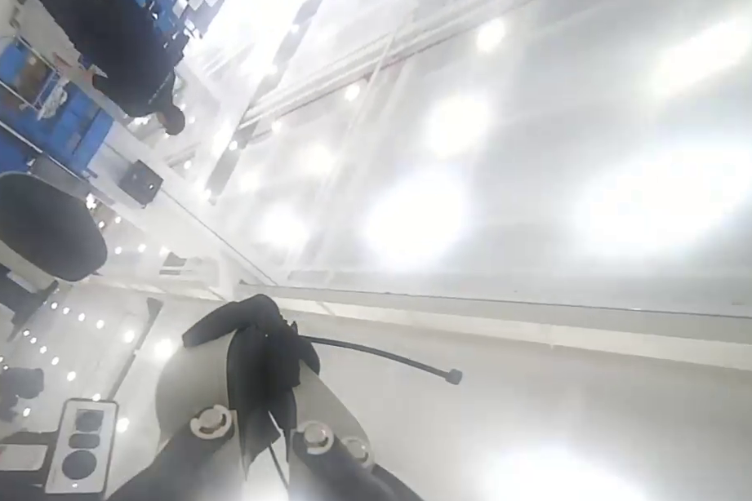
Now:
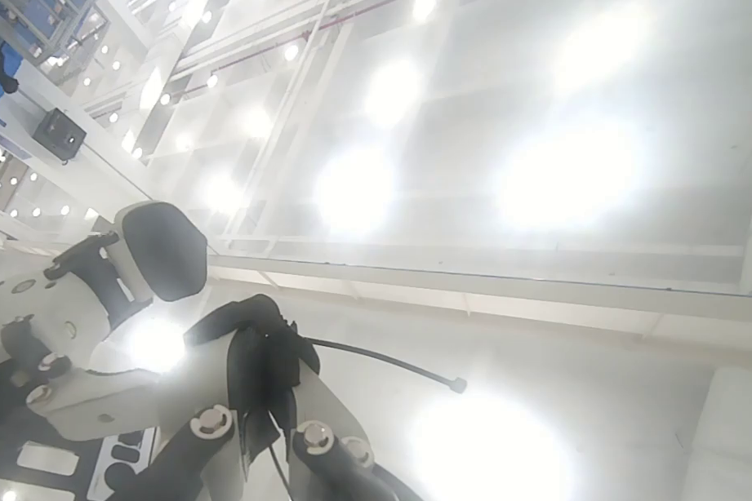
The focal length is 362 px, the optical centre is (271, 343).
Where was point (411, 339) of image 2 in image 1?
[482, 375]
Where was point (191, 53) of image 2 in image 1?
[258, 103]
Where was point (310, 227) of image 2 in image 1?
[370, 257]
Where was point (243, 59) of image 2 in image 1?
[306, 103]
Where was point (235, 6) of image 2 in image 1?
[300, 58]
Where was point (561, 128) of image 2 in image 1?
[657, 144]
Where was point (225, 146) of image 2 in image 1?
[288, 184]
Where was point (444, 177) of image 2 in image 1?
[517, 203]
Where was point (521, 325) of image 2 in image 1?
[617, 362]
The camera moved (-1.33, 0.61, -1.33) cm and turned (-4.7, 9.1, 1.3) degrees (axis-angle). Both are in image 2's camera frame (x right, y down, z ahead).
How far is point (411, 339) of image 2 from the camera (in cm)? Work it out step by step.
In image 1: (482, 375)
Lens distortion: small
With the camera's turn undone = (482, 375) rotated by (4.7, -9.1, -1.3) degrees = (411, 340)
Parallax in y = 340 - 339 = 1 px, too small to triangulate
Depth by eye ≈ 596.9 cm
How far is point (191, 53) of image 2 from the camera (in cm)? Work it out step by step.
In image 1: (258, 103)
Lens distortion: small
With the camera's turn undone = (258, 103) rotated by (4.7, -9.1, -1.3) degrees = (191, 53)
Parallax in x = 191 - 191 = 0 px, too small to triangulate
Depth by eye ≈ 1077.7 cm
